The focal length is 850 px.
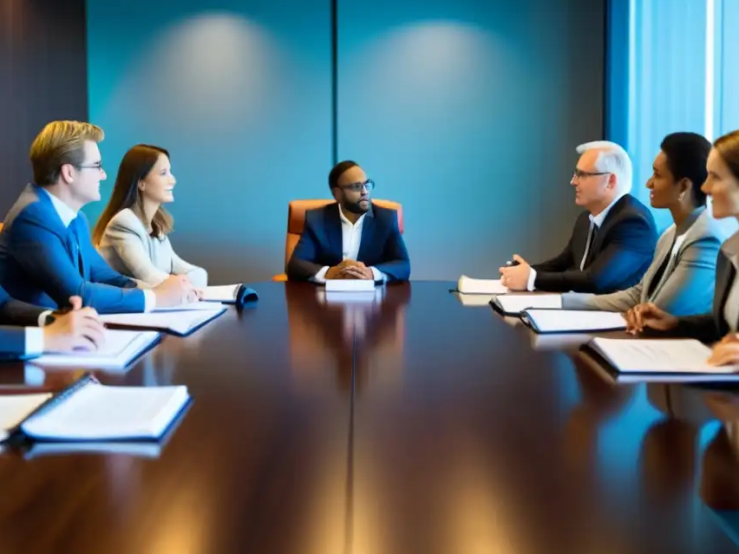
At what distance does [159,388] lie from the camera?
1630mm

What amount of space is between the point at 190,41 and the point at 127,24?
50 centimetres

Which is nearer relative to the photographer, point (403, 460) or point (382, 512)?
point (382, 512)

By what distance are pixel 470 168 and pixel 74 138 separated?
4.09 metres

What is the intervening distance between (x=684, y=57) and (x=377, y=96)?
8.09 feet

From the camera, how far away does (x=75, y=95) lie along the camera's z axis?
6382 millimetres

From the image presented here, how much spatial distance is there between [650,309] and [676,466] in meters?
1.23

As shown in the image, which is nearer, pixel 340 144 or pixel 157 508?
pixel 157 508

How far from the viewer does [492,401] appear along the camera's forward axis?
1654 mm

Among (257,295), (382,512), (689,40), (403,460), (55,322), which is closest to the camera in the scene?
(382,512)

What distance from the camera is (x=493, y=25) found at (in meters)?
6.44

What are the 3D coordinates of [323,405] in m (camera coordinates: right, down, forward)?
(-0.09, 0.24, 1.62)

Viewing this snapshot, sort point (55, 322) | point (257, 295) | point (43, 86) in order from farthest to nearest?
point (43, 86)
point (257, 295)
point (55, 322)

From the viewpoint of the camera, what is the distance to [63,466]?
4.01ft

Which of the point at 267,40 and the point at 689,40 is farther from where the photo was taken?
the point at 267,40

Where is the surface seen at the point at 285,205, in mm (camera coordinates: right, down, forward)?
(-650, -559, 6638)

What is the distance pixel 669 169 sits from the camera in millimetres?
2950

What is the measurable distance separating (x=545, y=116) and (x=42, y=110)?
3630 mm

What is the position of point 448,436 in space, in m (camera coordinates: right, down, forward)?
(0.13, 0.26, 1.41)

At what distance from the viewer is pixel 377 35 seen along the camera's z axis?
645cm

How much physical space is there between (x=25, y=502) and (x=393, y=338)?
56.3 inches

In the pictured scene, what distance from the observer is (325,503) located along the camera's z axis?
110 cm

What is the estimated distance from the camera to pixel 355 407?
1600mm
